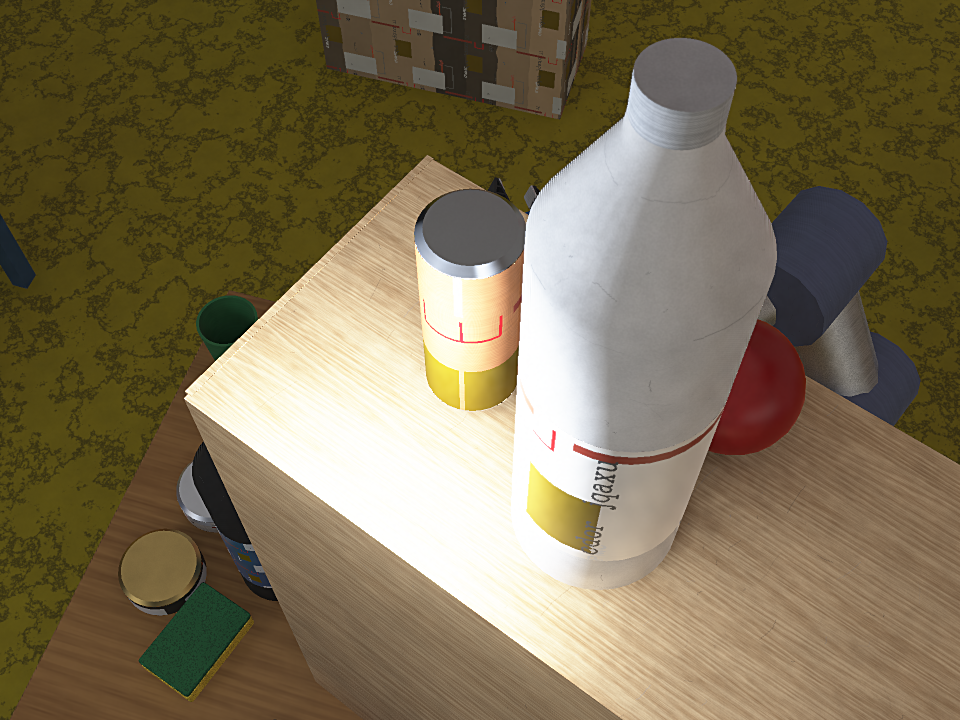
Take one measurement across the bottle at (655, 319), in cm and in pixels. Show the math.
Real span ≈ 8.4 cm
Endpoints: (523, 270), (743, 353)
Span in the image = sqrt((743 - 523)^2 + (353 - 270)^2) = 235 px
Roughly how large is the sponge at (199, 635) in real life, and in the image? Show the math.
Real span ≈ 9.9 cm
Endpoints: (164, 682), (228, 599)
Span in the image = sqrt((228 - 164)^2 + (682 - 599)^2) = 105 px
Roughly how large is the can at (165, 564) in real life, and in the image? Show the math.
Real span ≈ 8.5 cm
Endpoints: (132, 602), (190, 537)
Span in the image = sqrt((190 - 132)^2 + (602 - 537)^2) = 87 px
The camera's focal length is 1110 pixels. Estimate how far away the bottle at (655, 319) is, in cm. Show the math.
Distance from the camera = focal length * real span / span in the image = 1110 * 8.4 / 235 = 39.7 cm
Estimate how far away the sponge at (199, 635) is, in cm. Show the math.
Distance from the camera = focal length * real span / span in the image = 1110 * 9.9 / 105 = 104.7 cm
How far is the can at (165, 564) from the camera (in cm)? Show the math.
Distance from the camera = focal length * real span / span in the image = 1110 * 8.5 / 87 = 108.4 cm
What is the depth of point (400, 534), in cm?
58.2
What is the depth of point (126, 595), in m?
1.131
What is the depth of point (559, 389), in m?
0.416
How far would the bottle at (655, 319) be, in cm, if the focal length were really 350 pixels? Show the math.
Distance from the camera = focal length * real span / span in the image = 350 * 8.4 / 235 = 12.5 cm
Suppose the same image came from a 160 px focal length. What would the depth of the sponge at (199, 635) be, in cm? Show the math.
Distance from the camera = focal length * real span / span in the image = 160 * 9.9 / 105 = 15.1 cm
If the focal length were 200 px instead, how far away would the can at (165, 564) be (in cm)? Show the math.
Distance from the camera = focal length * real span / span in the image = 200 * 8.5 / 87 = 19.5 cm
